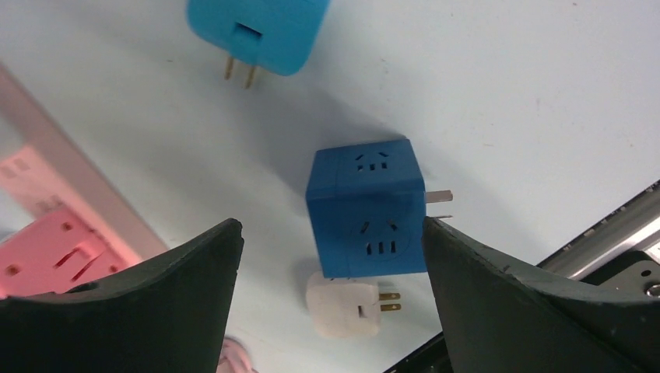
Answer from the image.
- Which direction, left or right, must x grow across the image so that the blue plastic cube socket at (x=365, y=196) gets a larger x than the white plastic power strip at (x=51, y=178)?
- right
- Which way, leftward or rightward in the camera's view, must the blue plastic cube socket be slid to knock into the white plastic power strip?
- leftward
